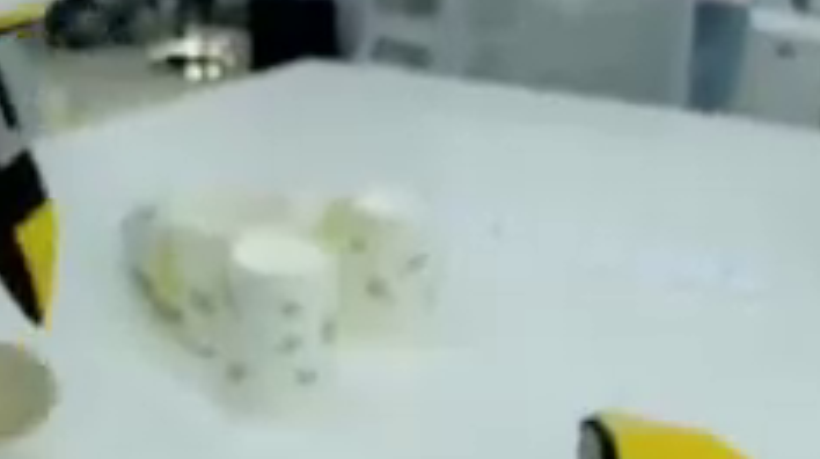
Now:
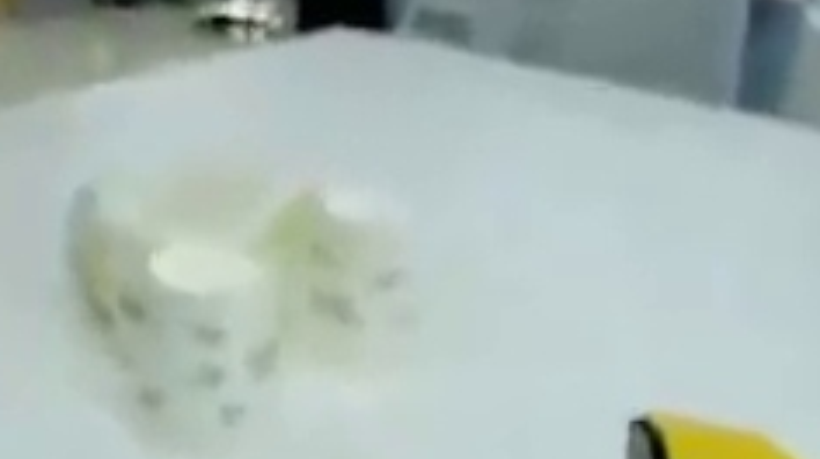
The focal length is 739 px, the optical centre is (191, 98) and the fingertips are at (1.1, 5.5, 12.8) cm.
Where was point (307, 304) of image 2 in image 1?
[359, 283]
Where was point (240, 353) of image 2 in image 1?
[315, 323]
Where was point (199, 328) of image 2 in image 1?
[281, 303]
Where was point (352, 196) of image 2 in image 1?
[378, 195]
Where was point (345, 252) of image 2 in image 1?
[376, 242]
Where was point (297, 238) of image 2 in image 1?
[338, 231]
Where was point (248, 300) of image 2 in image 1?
[317, 278]
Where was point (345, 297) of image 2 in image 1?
[381, 279]
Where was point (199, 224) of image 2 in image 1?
[257, 221]
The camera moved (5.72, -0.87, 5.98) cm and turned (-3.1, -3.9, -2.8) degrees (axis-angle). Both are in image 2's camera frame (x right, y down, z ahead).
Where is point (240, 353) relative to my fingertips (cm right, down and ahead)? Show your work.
Match in image 1: (315, 323)
Lens distortion: small
Without the rotation = (315, 323) rotated by (3.1, 3.9, 2.8) degrees = (355, 290)
Parallax in x = 355 - 240 = 115 px
Pixels from centre = 355 - 191 = 164 px
Depth = (focal length * move right - pixels from centre * move ahead) / parallax = (739 * 5.72 - 164 * 5.98) / 115 = (4227.08 - 980.72) / 115 = 3246.36 / 115 = 28.2 cm
Right of the camera ≈ 1.9 cm
Down from the camera ≈ 10.2 cm
From the fingertips = (right, down, depth) - fingertips = (1.9, 10.2, 28.2) - (1.1, 5.5, 12.8) = (0.8, 4.7, 15.4) cm
Between the fingers? no
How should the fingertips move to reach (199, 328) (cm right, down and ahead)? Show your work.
Match in image 1: (281, 303)
Lens distortion: small
Without the rotation = (281, 303) rotated by (3.1, 3.9, 2.8) degrees = (322, 268)
Parallax in x = 322 - 199 = 123 px
Pixels from centre = 322 - 191 = 131 px
Depth = (focal length * move right - pixels from centre * move ahead) / parallax = (739 * 5.72 - 131 * 5.98) / 123 = (4227.08 - 783.38) / 123 = 3443.7 / 123 = 28.0 cm
Right of the camera ≈ 0.3 cm
Down from the camera ≈ 9.0 cm
From the fingertips = (right, down, depth) - fingertips = (0.3, 9.0, 28.0) - (1.1, 5.5, 12.8) = (-0.8, 3.5, 15.2) cm
Between the fingers? no
